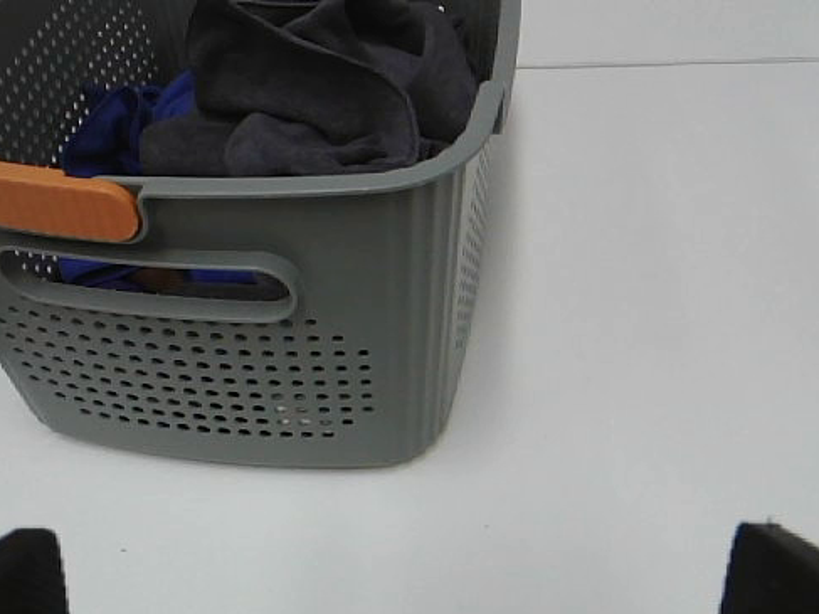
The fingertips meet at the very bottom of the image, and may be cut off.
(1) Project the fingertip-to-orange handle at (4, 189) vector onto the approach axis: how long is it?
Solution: 19.7cm.
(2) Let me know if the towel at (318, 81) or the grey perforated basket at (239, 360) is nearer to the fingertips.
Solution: The grey perforated basket.
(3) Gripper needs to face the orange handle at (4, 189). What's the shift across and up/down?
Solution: Left 13.4cm / up 2.7cm.
